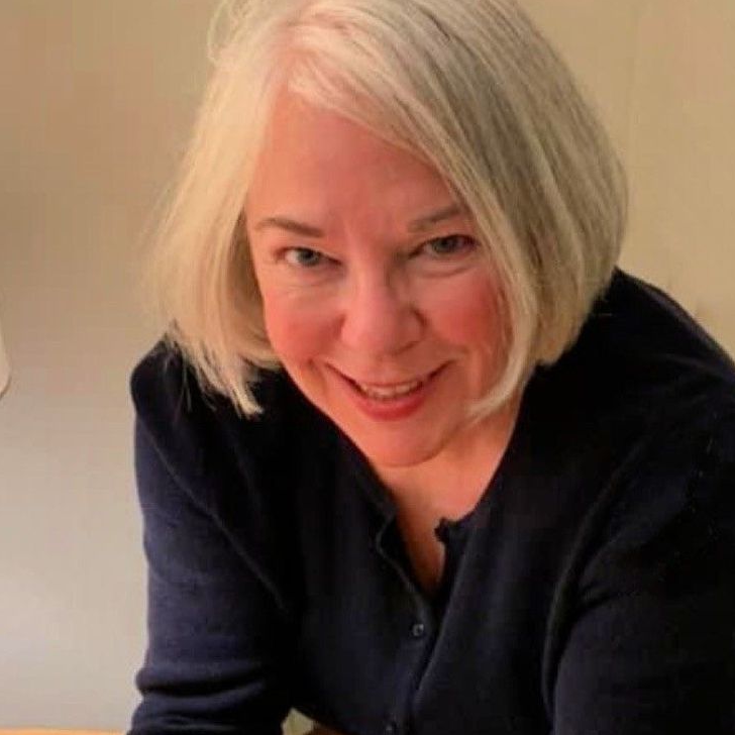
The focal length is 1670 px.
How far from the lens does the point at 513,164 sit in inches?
35.9

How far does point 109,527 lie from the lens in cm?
171

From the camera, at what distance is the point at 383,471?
113 centimetres

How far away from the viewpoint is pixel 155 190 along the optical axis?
1581 millimetres

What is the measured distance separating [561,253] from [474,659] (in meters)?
0.30

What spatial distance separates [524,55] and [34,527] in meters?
0.90

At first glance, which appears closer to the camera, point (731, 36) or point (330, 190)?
point (330, 190)

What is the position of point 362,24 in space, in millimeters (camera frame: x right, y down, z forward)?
(-2, -187, 911)

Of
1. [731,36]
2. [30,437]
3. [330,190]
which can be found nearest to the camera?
[330,190]

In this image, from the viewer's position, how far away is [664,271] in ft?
6.77

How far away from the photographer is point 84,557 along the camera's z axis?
1.71 metres

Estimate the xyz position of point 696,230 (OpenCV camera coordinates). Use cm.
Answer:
(40, -17, 201)

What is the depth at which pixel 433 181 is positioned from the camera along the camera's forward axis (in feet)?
2.96

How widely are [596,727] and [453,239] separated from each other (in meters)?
0.32

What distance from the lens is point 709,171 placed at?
77.8 inches

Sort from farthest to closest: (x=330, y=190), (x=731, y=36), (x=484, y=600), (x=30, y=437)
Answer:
(x=731, y=36), (x=30, y=437), (x=484, y=600), (x=330, y=190)

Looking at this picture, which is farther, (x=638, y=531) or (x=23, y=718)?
(x=23, y=718)

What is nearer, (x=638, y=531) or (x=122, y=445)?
(x=638, y=531)

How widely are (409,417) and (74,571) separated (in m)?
0.79

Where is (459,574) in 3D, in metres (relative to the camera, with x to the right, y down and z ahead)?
(0.06, 0.14, 1.09)

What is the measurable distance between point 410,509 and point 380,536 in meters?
0.03

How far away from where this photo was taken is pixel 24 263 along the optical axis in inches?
59.5

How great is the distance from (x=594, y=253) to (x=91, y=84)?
0.67m
